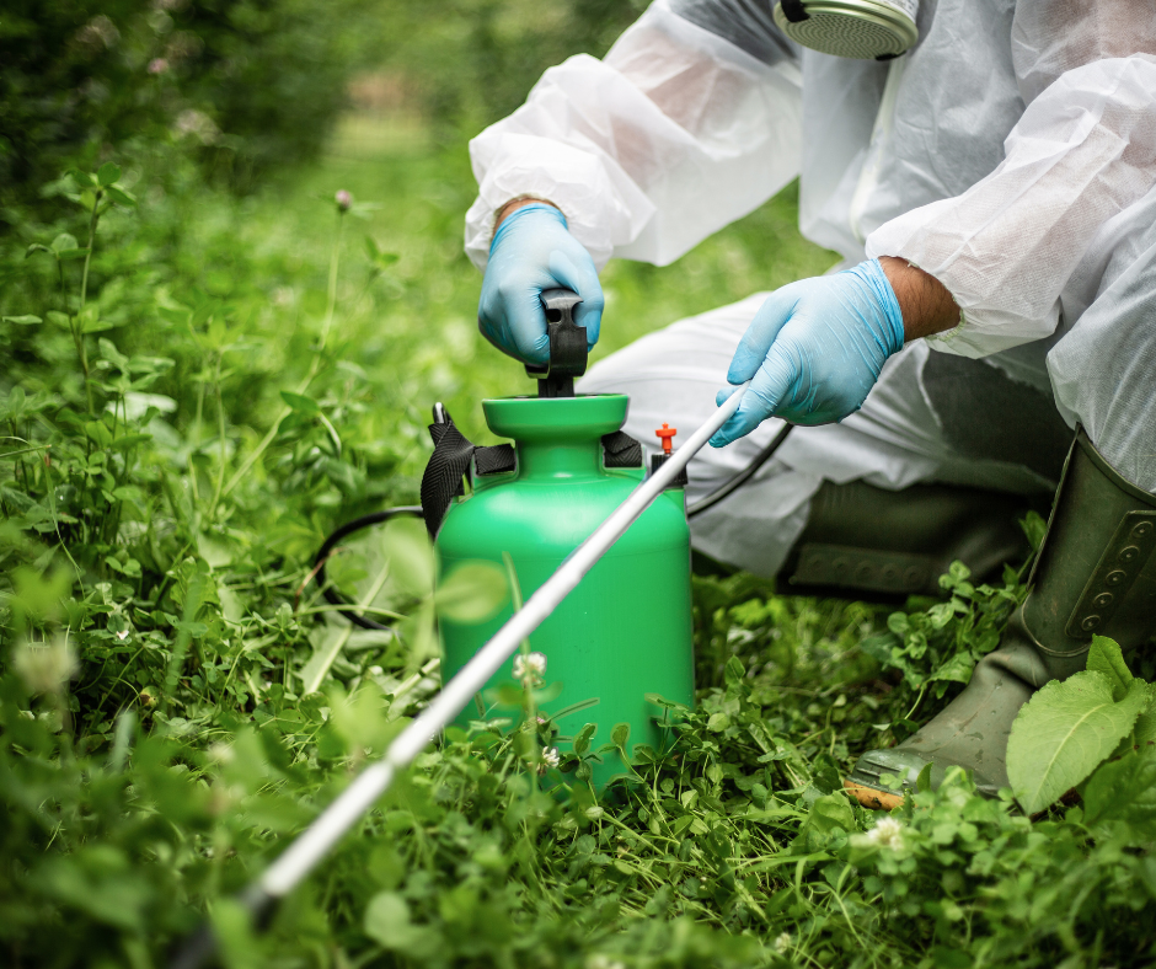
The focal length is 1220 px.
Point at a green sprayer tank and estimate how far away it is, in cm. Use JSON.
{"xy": [610, 598], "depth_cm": 88.9}
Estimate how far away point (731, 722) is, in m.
0.928
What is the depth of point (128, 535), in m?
1.059
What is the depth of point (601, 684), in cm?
89.3
